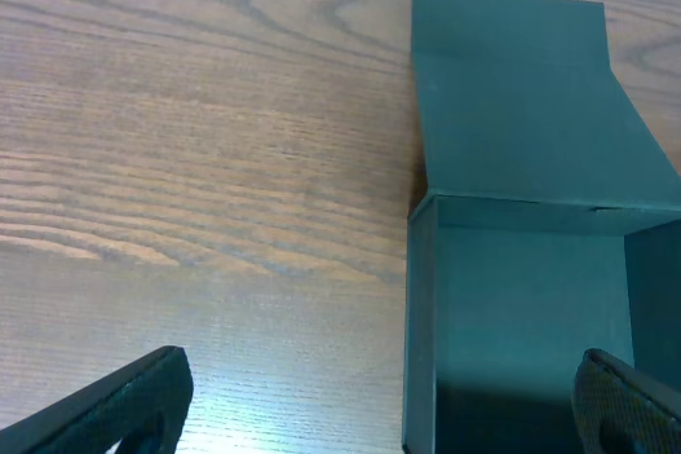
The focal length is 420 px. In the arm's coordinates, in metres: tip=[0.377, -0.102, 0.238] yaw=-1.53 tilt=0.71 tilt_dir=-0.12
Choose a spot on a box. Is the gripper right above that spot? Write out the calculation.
Box: at (555, 264)
Going straight down, the gripper lands at: (336, 337)
Offset right in the image ≈ 0.186 m
Offset up in the image ≈ 0.060 m
Image right, in the arm's axes = (cos(yaw), sin(yaw)) = (cos(-1.53), sin(-1.53)) = (0.041, -0.999)
Image up, in the arm's axes = (-sin(yaw), cos(yaw)) = (0.999, 0.041)
Move = offset right * image right + offset up * image up = 0.186 * (0.041, -0.999) + 0.060 * (0.999, 0.041) = (0.068, -0.183) m
New position = tip + move = (0.377, -0.102) + (0.068, -0.183) = (0.445, -0.285) m
Distance to move = sqrt(0.068^2 + (-0.183)^2) = 0.195 m
Lined up (within 0.02 m)? 0.195 >= 0.02, so no
